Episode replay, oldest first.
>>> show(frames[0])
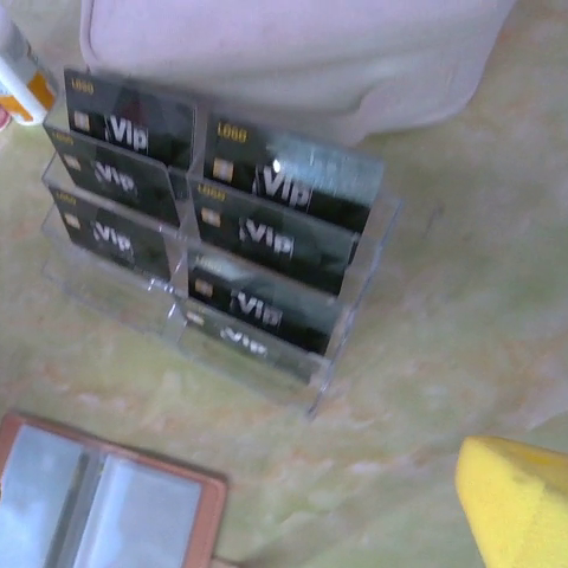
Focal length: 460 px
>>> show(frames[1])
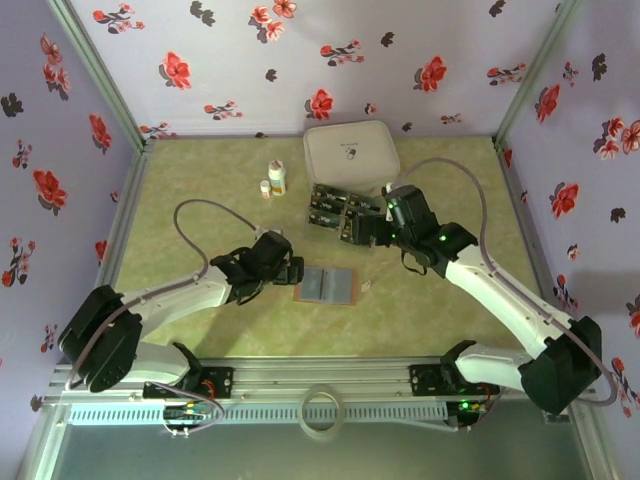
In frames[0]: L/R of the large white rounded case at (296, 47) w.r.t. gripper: right
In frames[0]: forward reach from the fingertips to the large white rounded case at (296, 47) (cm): 21.0
